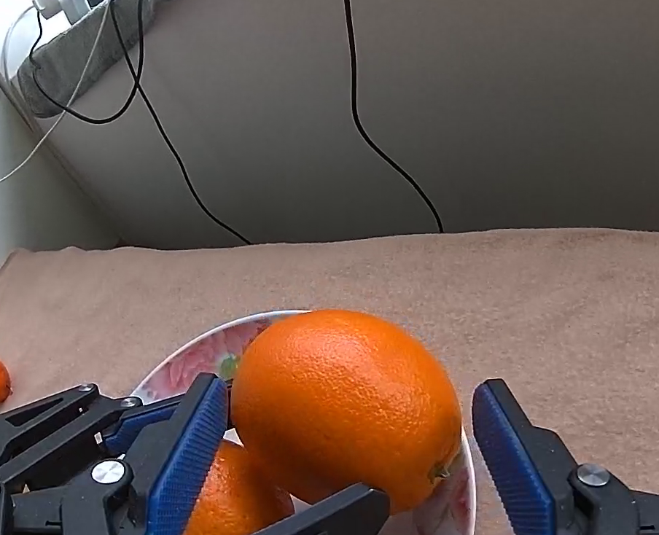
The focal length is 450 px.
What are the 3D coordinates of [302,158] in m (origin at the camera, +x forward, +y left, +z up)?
(0.408, 0.026, 0.101)

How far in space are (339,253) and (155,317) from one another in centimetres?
13.8

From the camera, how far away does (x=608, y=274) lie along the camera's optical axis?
190 millimetres

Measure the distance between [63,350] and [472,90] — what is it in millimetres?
383

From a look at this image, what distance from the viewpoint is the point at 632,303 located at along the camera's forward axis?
175 millimetres

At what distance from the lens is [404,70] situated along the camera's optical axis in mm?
313

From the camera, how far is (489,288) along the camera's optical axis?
0.21m

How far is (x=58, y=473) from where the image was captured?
4.52 inches

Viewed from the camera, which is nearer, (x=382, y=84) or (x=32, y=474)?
(x=32, y=474)

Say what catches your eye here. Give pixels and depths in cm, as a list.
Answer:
- pink cloth (636, 356): 15.8 cm

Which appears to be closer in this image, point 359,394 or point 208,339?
point 359,394

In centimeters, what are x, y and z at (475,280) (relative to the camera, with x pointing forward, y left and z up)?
(22.0, -7.4, -0.6)

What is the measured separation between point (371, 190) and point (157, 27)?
0.25m

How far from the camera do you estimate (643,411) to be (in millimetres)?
142

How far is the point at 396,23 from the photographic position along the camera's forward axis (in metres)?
0.29

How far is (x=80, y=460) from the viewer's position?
0.12 m

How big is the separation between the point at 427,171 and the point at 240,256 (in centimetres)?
17.8

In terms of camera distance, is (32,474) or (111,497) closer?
(111,497)
